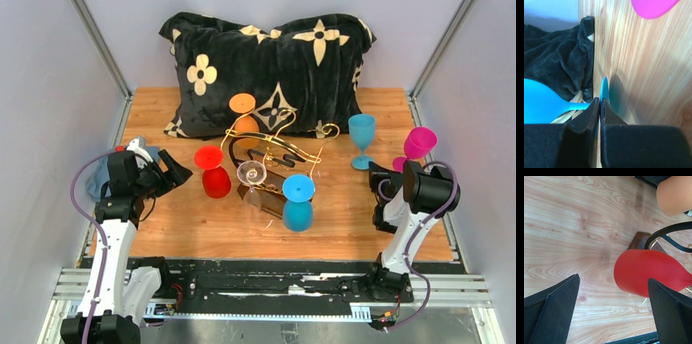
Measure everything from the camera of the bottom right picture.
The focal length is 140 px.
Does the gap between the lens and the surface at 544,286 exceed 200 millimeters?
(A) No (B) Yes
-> (B)
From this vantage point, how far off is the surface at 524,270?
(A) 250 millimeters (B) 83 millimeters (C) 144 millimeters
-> (A)
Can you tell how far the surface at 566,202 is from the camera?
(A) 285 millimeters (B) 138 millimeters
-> (A)
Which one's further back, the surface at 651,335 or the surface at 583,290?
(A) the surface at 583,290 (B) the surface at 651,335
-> (B)
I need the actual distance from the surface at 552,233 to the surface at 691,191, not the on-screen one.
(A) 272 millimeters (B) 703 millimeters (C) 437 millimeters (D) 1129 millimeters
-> (A)
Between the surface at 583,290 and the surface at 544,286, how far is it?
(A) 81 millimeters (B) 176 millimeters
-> (A)
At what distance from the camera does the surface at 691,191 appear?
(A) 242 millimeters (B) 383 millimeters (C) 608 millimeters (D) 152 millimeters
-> (A)
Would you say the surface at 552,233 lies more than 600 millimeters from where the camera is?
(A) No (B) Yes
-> (A)
